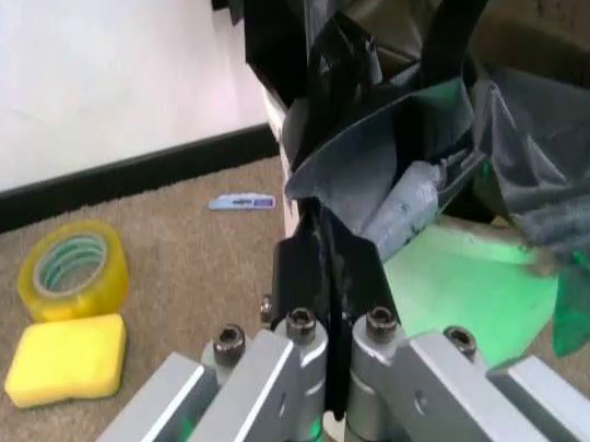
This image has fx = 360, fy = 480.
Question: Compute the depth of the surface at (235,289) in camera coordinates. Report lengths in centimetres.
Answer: Close to 49.9 centimetres.

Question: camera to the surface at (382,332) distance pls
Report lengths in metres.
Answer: The camera is 0.088 metres from the surface at (382,332).

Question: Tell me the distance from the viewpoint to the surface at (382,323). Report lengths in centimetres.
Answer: I'd say 8.9 centimetres.

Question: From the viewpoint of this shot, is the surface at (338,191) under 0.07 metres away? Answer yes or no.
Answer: No

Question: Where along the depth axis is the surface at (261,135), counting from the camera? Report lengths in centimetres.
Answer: Maybe 65.6 centimetres.

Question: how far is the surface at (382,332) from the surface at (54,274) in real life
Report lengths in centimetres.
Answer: approx 52.1 centimetres

